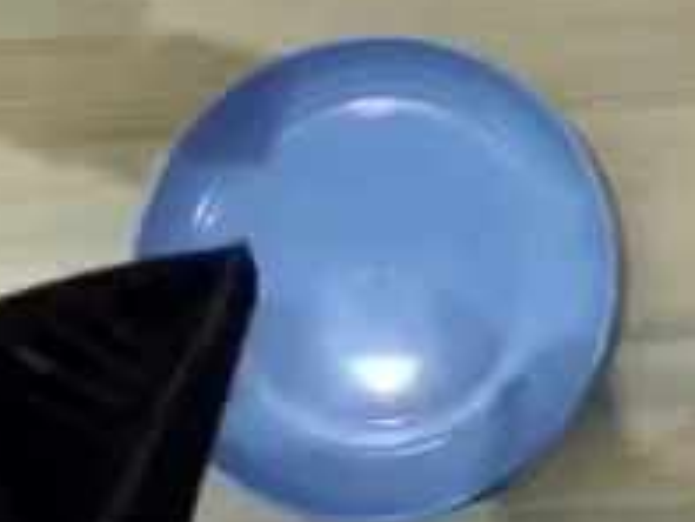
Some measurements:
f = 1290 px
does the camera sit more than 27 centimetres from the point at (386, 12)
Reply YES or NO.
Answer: YES.
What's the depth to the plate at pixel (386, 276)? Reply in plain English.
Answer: Around 49.4 centimetres.
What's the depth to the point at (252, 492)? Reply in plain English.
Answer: The point at (252, 492) sits about 47.8 centimetres away.
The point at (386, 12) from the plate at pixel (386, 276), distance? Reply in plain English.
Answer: My estimate is 10.5 centimetres.
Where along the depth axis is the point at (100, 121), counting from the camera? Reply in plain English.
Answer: The camera is 52.4 centimetres from the point at (100, 121).
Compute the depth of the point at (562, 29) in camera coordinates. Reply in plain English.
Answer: It's roughly 49.4 centimetres from the lens.
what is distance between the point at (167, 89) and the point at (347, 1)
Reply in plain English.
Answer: I'd say 7.9 centimetres.
